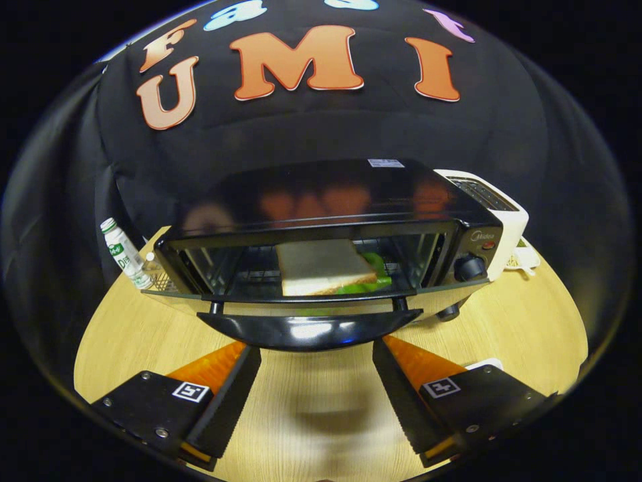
- what is distance of the spot at pixel (380,100) to the camera
Answer in inches.
- 17.5 inches
- what is distance of the spot at pixel (400,274) to the camera
Answer in inches.
- 10.3 inches
- what is distance of the spot at pixel (292,116) to the camera
Answer in inches.
- 19.1 inches
- what is distance of the spot at pixel (188,189) to the camera
Answer in inches.
- 25.3 inches
- what is distance of the spot at pixel (459,328) to the camera
Answer in inches.
- 9.4 inches
- what is distance of the spot at pixel (407,268) to the camera
Answer in inches.
- 9.8 inches
